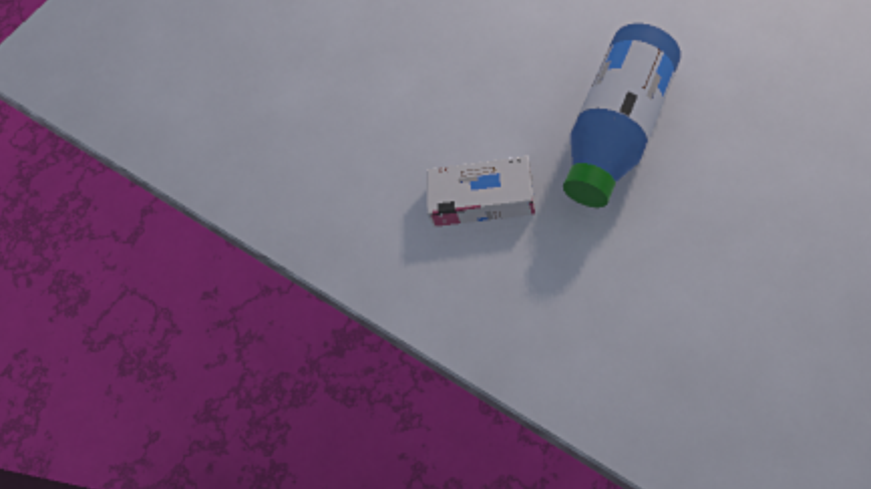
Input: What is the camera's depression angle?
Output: 61 deg
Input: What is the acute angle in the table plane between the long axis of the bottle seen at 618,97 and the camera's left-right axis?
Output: 65 deg
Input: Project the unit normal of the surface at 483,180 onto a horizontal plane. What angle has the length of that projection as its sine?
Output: 0 deg
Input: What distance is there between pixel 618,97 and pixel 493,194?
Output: 9.8 cm
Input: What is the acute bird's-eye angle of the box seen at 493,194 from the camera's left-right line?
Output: 1 deg
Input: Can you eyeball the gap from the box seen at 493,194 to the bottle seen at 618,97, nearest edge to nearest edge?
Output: 2.0 cm
